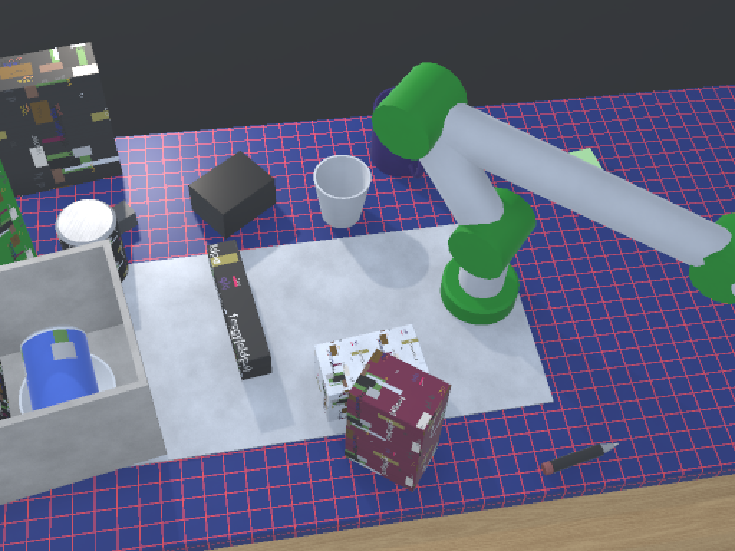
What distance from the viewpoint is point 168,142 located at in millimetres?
1480

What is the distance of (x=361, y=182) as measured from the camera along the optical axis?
1.39 meters

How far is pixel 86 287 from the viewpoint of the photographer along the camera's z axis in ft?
3.97

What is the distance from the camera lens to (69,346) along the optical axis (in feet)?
3.77

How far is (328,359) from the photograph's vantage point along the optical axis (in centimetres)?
120.4

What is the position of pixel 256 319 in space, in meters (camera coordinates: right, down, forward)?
(-0.138, 0.054, 1.259)

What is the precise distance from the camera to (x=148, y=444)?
3.822ft

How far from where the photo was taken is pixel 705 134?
60.49 inches

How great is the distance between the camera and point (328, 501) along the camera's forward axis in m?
1.18

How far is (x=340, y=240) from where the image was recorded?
138.9 cm

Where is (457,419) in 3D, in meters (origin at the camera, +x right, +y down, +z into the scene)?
(0.110, 0.177, 1.245)

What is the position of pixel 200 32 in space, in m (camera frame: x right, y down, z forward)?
(-0.272, -0.396, 1.644)
